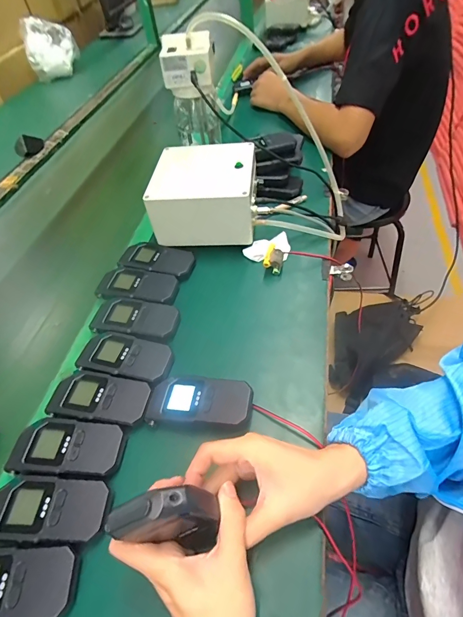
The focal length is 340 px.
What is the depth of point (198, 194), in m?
0.528
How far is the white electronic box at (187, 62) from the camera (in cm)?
58.5
